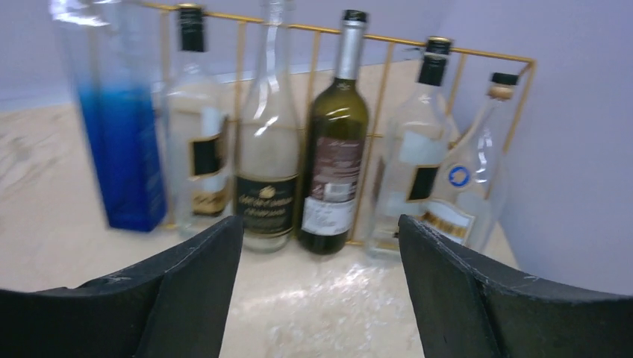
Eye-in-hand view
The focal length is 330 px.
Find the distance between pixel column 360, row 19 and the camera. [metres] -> 0.33 metres
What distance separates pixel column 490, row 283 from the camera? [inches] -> 3 inches
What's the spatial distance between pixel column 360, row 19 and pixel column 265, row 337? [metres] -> 0.40 metres
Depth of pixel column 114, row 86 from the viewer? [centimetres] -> 33 centimetres
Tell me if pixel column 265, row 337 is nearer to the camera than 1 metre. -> Yes
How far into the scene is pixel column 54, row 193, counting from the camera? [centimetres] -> 47 centimetres
